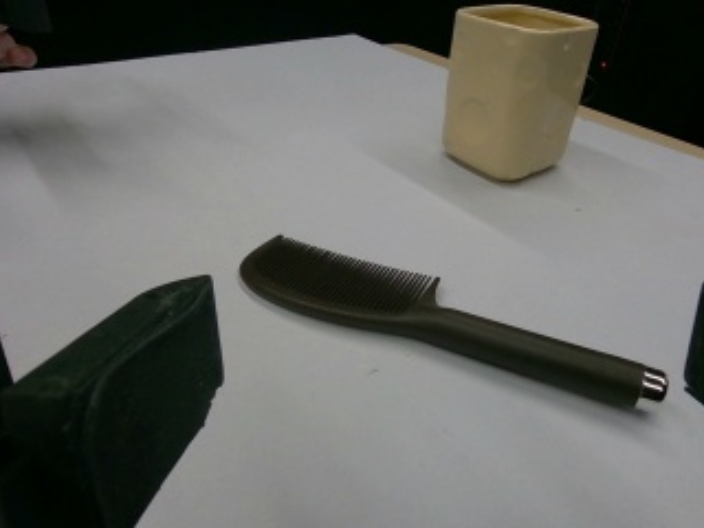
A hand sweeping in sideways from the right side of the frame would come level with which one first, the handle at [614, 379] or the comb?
the handle
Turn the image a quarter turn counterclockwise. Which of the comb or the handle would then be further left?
the comb
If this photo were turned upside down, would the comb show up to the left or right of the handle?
right
